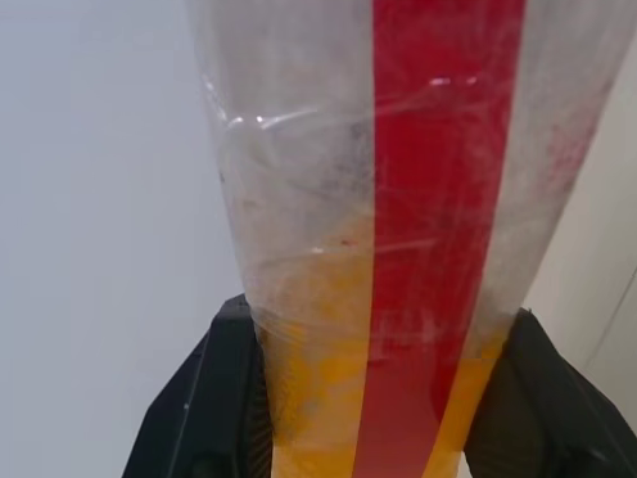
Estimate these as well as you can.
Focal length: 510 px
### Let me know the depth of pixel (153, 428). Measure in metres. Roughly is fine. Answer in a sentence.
The depth is 0.06 m.

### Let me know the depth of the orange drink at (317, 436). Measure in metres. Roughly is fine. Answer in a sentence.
The depth is 0.07 m.

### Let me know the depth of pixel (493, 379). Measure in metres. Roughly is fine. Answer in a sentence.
The depth is 0.07 m.

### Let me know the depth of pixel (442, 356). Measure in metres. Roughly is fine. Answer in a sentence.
The depth is 0.06 m.

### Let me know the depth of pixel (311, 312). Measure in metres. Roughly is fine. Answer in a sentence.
The depth is 0.06 m.

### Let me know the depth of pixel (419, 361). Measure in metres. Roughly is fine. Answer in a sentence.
The depth is 0.06 m.

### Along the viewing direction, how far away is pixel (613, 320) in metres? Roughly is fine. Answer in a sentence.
It's 0.24 m away.

